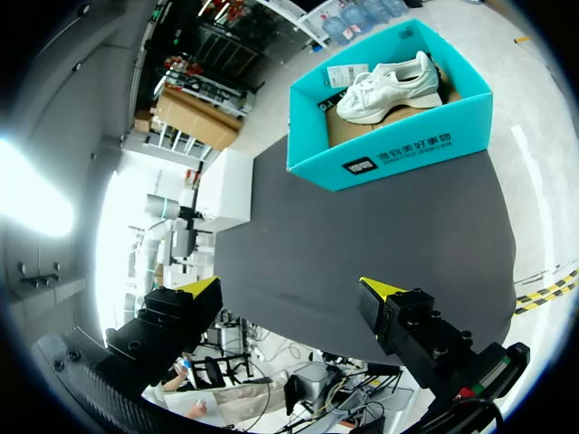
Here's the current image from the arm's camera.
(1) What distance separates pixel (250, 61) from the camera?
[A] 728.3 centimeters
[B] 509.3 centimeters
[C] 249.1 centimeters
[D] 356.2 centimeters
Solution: [D] 356.2 centimeters
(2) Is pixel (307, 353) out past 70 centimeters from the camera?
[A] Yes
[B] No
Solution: [A] Yes
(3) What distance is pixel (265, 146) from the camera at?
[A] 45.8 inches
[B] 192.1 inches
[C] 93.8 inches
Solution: [C] 93.8 inches
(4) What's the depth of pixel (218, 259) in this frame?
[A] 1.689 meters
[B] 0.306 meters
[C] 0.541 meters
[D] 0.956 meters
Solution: [D] 0.956 meters
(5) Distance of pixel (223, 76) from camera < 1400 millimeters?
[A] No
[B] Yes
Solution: [A] No
